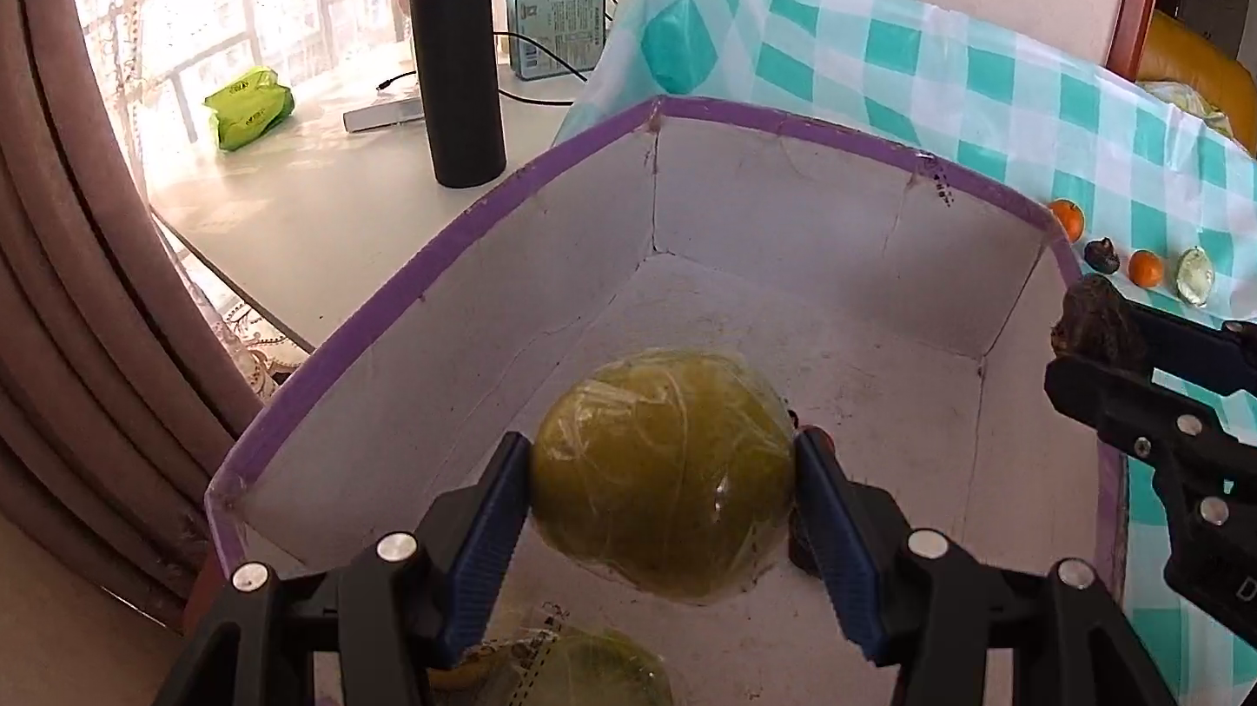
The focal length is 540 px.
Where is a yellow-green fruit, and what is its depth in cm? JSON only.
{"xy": [664, 460], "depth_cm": 10.0}
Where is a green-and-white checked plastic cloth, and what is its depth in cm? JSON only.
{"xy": [949, 84], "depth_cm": 46.8}
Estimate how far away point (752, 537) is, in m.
0.101
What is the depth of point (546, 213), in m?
0.256
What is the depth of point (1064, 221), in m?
0.407
